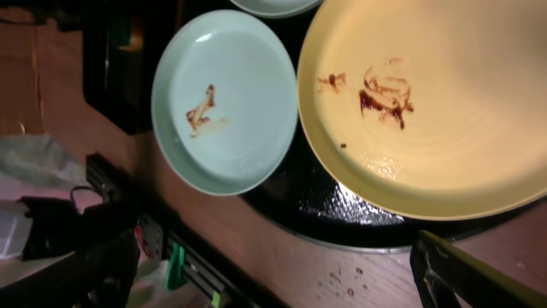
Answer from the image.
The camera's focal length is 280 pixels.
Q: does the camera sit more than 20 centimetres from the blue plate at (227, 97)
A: yes
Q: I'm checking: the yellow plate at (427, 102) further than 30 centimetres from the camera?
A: no
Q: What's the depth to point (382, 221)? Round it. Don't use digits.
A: twenty-three centimetres
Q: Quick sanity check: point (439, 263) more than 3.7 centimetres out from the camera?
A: yes
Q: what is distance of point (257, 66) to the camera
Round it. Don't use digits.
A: twenty-eight centimetres
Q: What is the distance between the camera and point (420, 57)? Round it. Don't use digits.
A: twenty centimetres
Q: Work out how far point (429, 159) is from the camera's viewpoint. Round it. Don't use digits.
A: twenty centimetres
